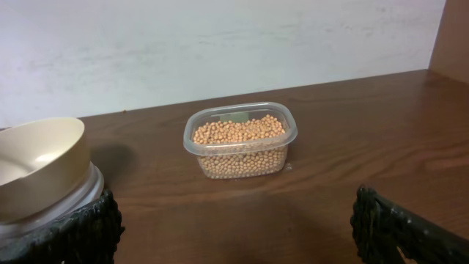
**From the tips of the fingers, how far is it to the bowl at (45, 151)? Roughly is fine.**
Approx. 16 inches

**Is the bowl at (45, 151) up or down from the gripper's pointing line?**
Down

